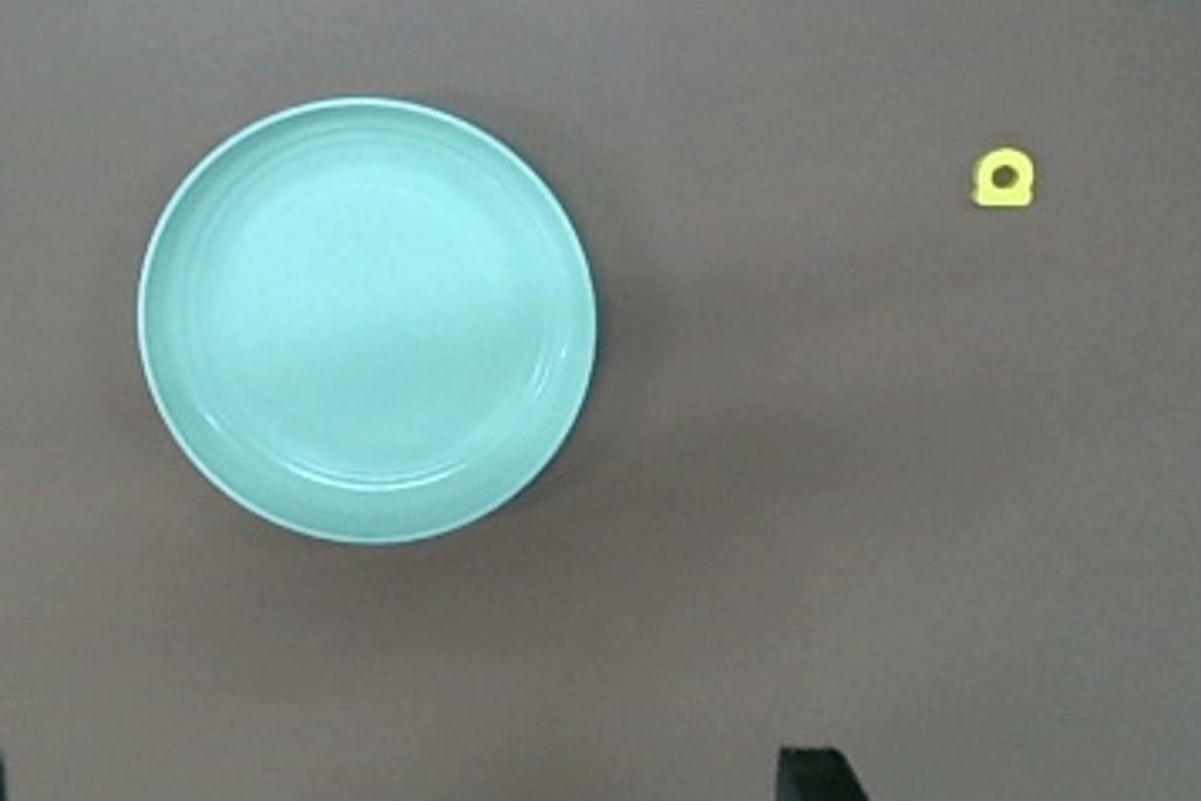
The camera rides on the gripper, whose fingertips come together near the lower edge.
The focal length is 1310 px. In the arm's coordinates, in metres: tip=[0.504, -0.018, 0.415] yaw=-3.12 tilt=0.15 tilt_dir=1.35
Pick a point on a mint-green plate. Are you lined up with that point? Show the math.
Mint-green plate: pixel (368, 294)
Where the gripper would land: (488, 204)
Gap right in the picture ≈ -0.055 m
Gap up in the picture ≈ -0.040 m
Picture right, in the arm's axes = (cos(yaw), sin(yaw)) = (cos(-3.12), sin(-3.12)) = (-1.000, -0.022)
Picture up, in the arm's axes = (-sin(yaw), cos(yaw)) = (0.022, -1.000)
Move = gap right · picture right + gap up · picture up = -0.055 · (-1.000, -0.022) + (-0.040) · (0.022, -1.000) = (0.054, 0.041) m
Target = tip + move = (0.504, -0.018) + (0.054, 0.041) = (0.558, 0.023) m
Length of the move = √(0.054² + 0.041²) = 0.068 m
Lined up (within 0.02 m)? 0.068 ≥ 0.02, so no
